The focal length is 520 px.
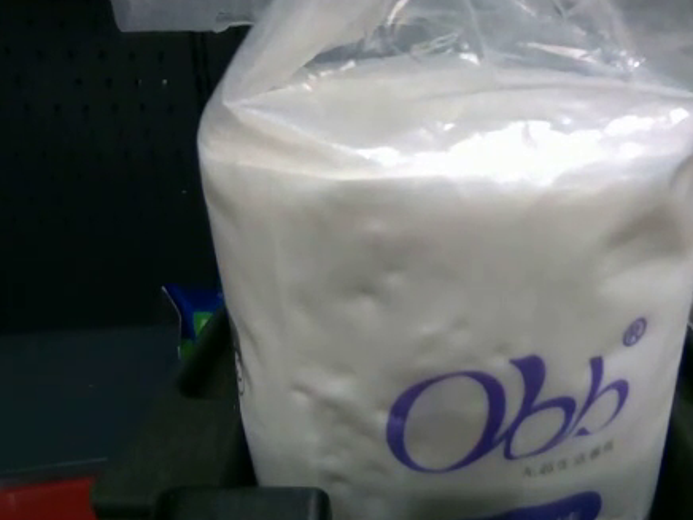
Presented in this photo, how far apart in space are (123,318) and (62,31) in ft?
0.84

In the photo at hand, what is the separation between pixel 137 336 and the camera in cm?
47.0

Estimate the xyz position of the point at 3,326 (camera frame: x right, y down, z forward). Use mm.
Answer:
(-308, 61, 502)

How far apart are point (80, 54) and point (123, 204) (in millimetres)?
143

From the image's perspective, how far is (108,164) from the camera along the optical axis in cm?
53.4

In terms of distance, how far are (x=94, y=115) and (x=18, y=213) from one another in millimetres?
129

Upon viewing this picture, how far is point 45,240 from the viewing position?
560 mm

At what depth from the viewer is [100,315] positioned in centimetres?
50.8

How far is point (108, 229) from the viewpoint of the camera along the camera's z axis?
563 millimetres

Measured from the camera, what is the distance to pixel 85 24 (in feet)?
1.55

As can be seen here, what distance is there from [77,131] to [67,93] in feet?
0.12

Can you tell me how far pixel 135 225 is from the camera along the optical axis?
1.858ft

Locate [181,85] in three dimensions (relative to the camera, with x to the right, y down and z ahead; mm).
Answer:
(-153, -165, 510)

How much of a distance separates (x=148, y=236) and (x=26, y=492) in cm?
27.4

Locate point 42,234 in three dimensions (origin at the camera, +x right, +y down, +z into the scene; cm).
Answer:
(-30.5, -2.6, 55.8)

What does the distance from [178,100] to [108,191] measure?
0.12 m

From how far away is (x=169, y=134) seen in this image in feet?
1.74

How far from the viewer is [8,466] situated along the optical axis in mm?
371
